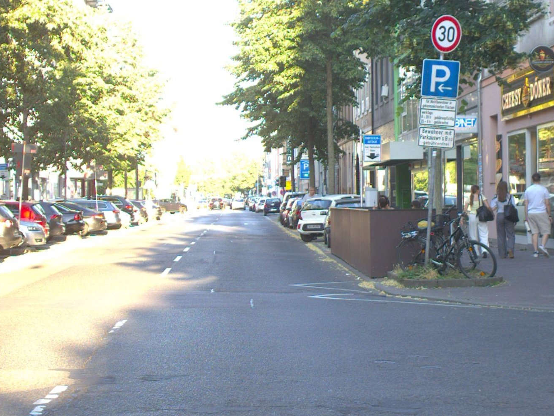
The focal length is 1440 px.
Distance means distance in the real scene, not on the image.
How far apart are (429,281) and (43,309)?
6.54 metres

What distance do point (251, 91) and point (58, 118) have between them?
13.6m

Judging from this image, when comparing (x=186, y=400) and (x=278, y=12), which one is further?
(x=278, y=12)

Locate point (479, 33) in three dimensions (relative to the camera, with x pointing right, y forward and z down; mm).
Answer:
(3341, 23880, -2860)

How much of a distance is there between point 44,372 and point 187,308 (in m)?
7.29

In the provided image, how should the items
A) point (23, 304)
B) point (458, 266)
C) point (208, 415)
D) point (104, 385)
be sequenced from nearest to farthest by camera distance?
point (208, 415), point (104, 385), point (23, 304), point (458, 266)

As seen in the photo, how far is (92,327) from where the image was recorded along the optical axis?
674 inches

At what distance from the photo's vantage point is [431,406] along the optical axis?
35.0 feet

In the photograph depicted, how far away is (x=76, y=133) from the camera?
2062 inches

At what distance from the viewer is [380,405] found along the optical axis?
1070 cm

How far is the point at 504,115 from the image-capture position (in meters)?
37.9

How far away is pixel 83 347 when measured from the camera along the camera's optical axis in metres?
14.8

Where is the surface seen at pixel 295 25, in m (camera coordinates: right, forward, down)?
(0.66, 50.81, -6.36)

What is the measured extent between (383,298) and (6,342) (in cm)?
845

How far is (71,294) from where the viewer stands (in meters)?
23.1

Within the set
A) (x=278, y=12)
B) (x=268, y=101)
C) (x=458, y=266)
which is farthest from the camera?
(x=268, y=101)

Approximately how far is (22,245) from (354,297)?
1646 centimetres

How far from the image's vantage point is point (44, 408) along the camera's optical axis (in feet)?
34.1

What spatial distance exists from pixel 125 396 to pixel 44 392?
27.3 inches

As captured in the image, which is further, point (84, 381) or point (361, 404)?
point (84, 381)

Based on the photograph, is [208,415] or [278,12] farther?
[278,12]

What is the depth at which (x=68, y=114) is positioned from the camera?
175ft

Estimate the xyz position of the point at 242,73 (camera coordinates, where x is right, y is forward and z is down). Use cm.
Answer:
(-153, 6515, -605)
